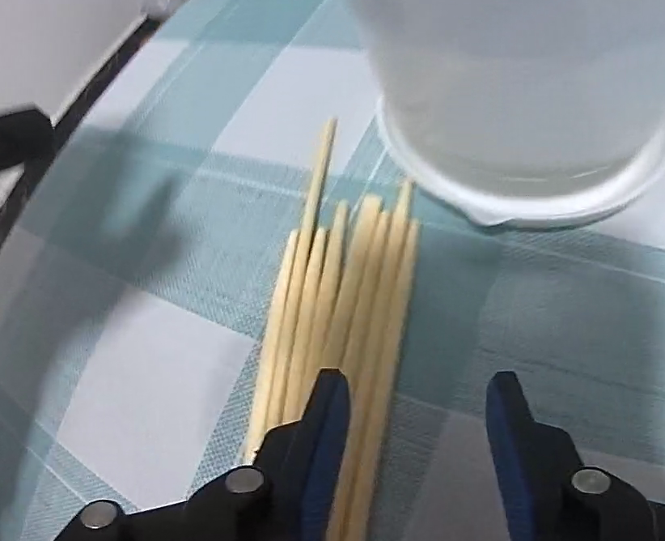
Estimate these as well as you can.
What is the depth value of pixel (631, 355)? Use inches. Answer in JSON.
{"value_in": 5}

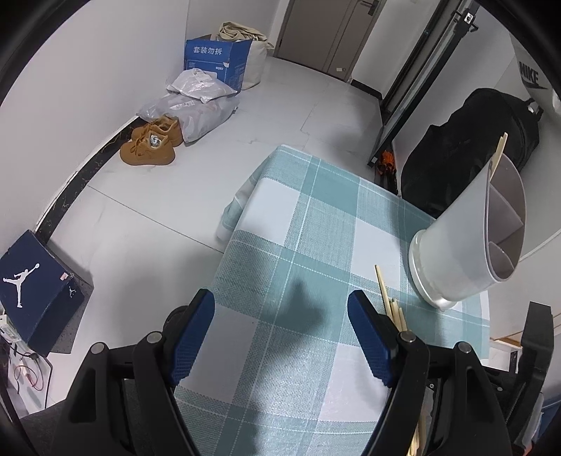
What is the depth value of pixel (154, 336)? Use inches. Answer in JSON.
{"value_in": 3}

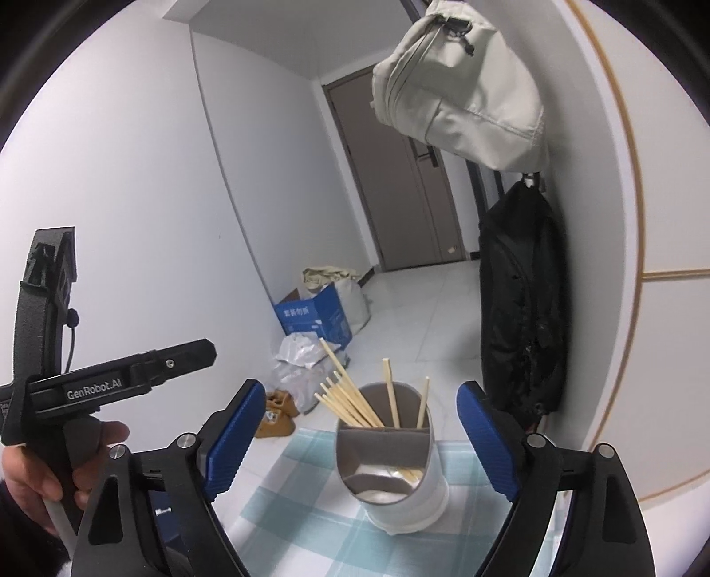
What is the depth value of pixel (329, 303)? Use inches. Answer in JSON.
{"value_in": 59}

